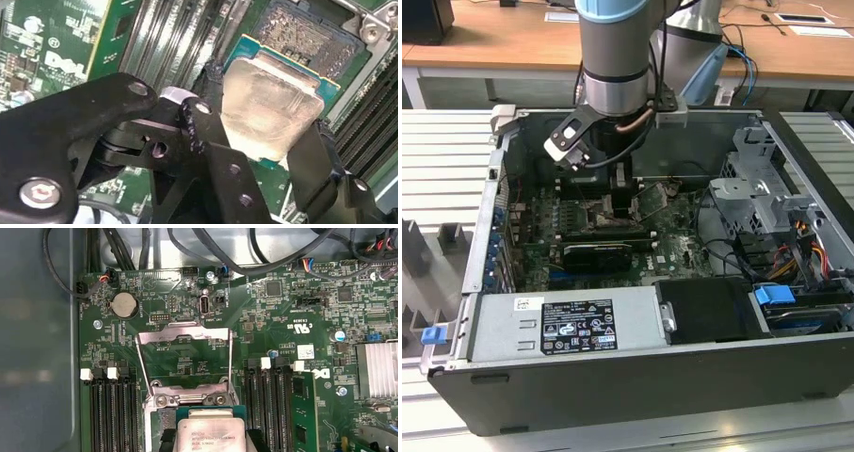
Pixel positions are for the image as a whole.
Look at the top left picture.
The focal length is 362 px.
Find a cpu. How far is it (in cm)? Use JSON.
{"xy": [268, 104], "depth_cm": 14.5}
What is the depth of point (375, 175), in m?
0.220
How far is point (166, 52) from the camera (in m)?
0.176
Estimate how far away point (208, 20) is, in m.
0.168
